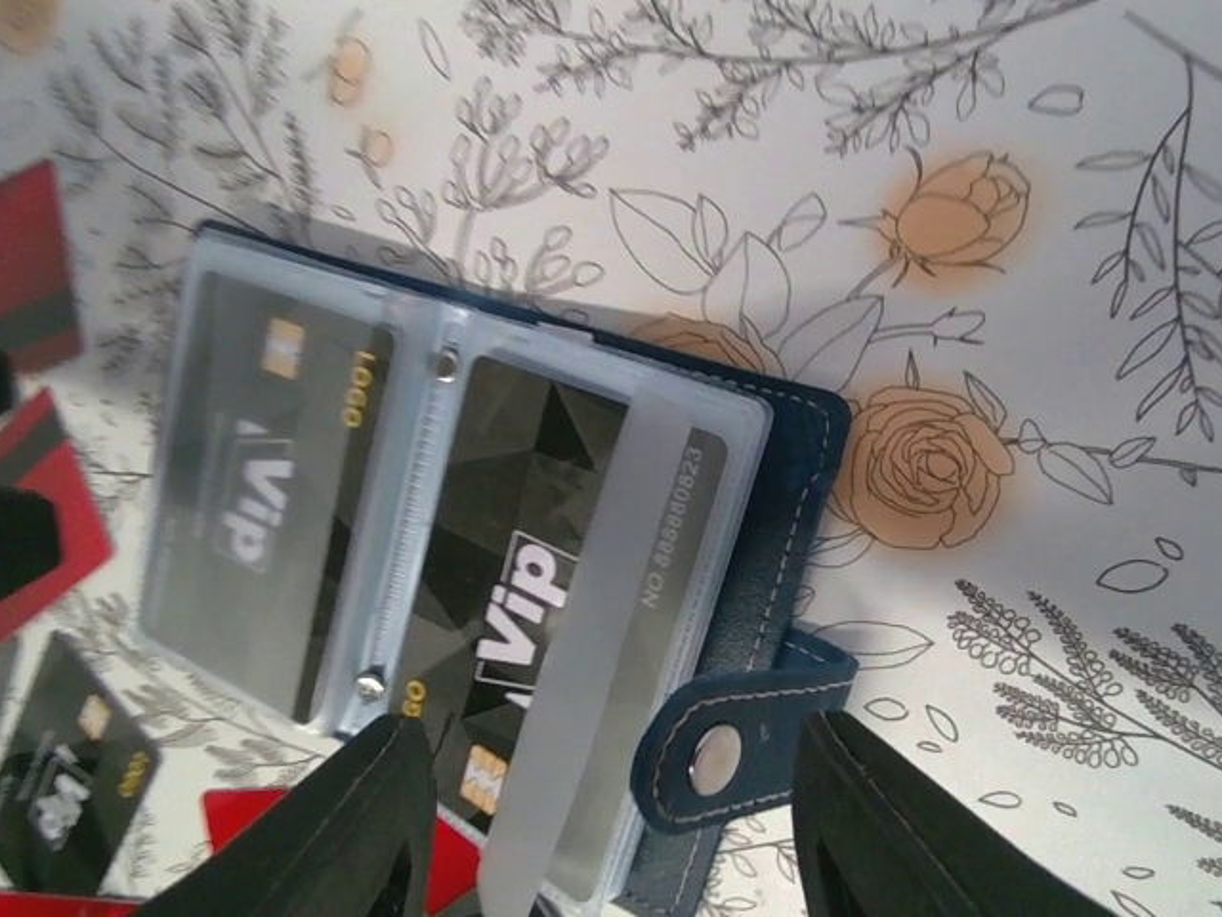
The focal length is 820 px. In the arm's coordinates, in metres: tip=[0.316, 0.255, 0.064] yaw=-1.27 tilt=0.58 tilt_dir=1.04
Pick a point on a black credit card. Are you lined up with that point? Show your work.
Black credit card: pixel (285, 363)
Where the gripper would land: (653, 733)
Error right in the image ~ -0.093 m
Error up in the image ~ 0.054 m
Image right, in the arm's axes = (cos(yaw), sin(yaw)) = (cos(-1.27), sin(-1.27)) = (0.296, -0.955)
Image up, in the arm's axes = (-sin(yaw), cos(yaw)) = (0.955, 0.296)
Move = error right * image right + error up * image up = -0.093 * (0.296, -0.955) + 0.054 * (0.955, 0.296) = (0.024, 0.105) m
Goal = tip + move = (0.316, 0.255) + (0.024, 0.105) = (0.340, 0.360) m
Distance to move = sqrt(0.024**2 + 0.105**2) = 0.108 m
Lined up (within 0.02 m)? 0.108 >= 0.02, so no
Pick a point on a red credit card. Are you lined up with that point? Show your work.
Red credit card: pixel (453, 877)
Where the gripper would land: (653, 733)
Error right in the image ~ -0.067 m
Error up in the image ~ -0.056 m
Image right, in the arm's axes = (cos(yaw), sin(yaw)) = (cos(-1.27), sin(-1.27)) = (0.296, -0.955)
Image up, in the arm's axes = (-sin(yaw), cos(yaw)) = (0.955, 0.296)
Move = error right * image right + error up * image up = -0.067 * (0.296, -0.955) + (-0.056) * (0.955, 0.296) = (-0.073, 0.047) m
Goal = tip + move = (0.316, 0.255) + (-0.073, 0.047) = (0.243, 0.302) m
Distance to move = sqrt((-0.073)**2 + 0.047**2) = 0.087 m
Lined up (within 0.02 m)? 0.087 >= 0.02, so no
